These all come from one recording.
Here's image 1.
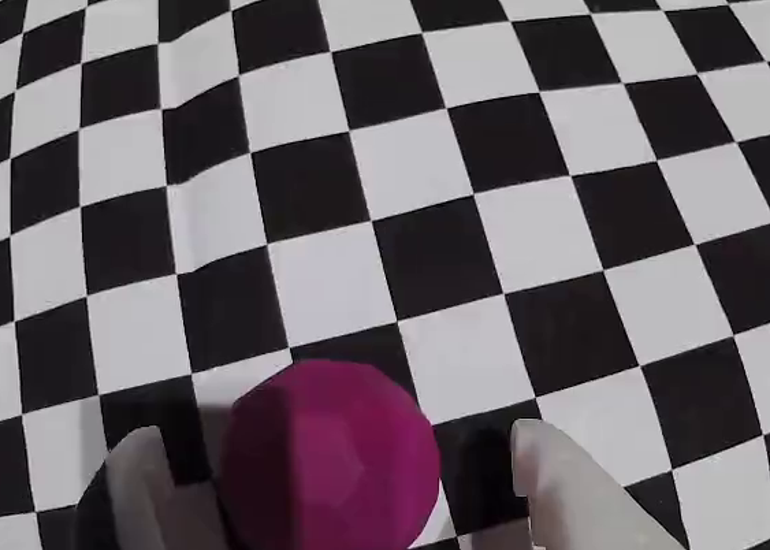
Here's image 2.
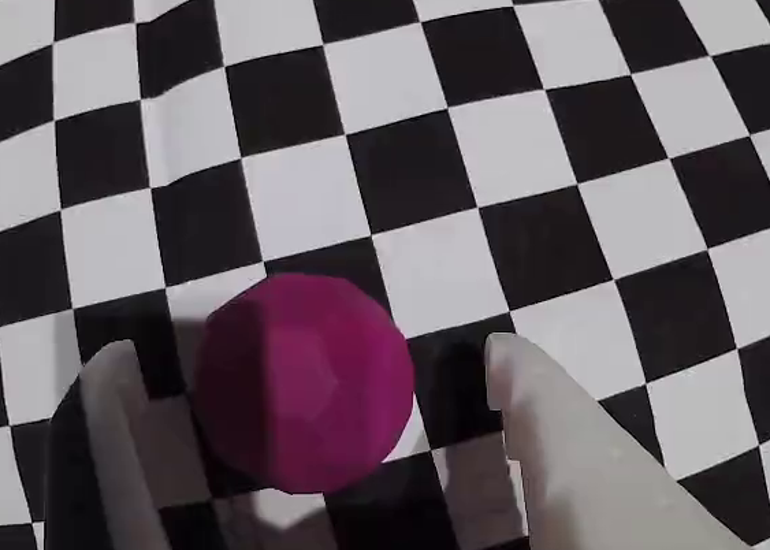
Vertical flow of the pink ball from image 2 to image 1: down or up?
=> Down
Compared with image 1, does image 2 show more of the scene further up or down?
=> Down
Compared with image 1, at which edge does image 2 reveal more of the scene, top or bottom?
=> Bottom
